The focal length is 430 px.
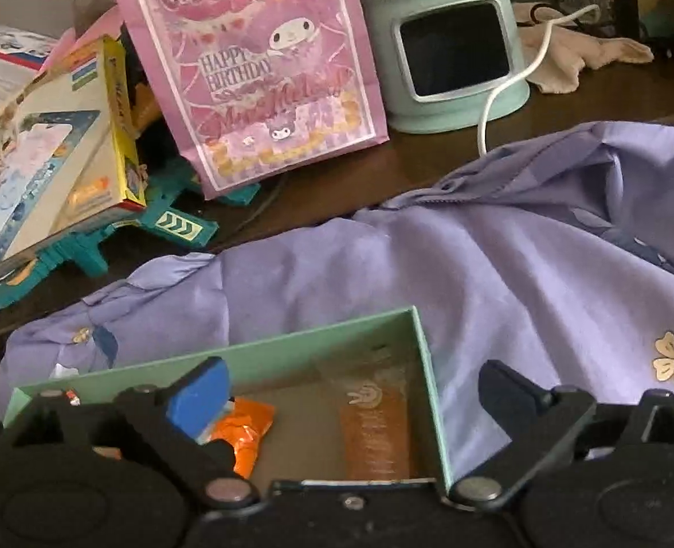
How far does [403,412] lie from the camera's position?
22.3 centimetres

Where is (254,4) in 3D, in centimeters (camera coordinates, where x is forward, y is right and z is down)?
(29.3, -7.0, -21.9)

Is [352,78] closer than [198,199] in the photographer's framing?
Yes

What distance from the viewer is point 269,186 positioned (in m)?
0.463

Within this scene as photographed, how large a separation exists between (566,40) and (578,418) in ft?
1.757

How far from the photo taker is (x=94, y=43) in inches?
15.92

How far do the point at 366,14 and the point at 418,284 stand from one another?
10.32 inches

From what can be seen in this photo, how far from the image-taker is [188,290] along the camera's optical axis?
390 mm

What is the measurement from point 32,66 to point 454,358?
0.768 m

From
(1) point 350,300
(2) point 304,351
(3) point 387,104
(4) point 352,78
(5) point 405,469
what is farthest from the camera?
(3) point 387,104

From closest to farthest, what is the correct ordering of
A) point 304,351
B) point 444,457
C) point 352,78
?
point 444,457, point 304,351, point 352,78

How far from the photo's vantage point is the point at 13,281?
447mm

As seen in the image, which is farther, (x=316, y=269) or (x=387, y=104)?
(x=387, y=104)

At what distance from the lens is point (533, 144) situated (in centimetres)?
31.3

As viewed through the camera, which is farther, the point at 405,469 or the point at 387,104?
the point at 387,104

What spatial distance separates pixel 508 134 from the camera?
1.296 feet

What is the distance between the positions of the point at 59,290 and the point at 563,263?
0.584 metres

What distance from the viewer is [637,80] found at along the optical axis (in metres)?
0.386

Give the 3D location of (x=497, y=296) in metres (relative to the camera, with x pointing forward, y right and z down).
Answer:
(0.279, 0.111, 0.016)

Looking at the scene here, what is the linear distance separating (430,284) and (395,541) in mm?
274

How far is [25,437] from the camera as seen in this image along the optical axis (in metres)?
0.065

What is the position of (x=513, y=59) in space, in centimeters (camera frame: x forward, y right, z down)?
(37.4, 18.2, -22.2)

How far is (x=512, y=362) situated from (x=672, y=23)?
56.0cm
